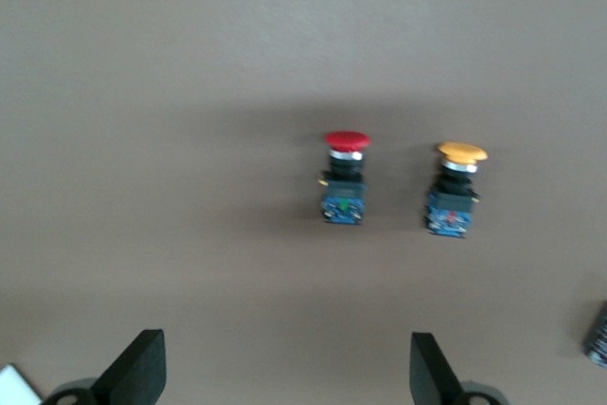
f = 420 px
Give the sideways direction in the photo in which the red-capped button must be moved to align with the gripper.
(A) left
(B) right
A

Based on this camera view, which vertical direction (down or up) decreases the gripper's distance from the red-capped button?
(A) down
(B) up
B

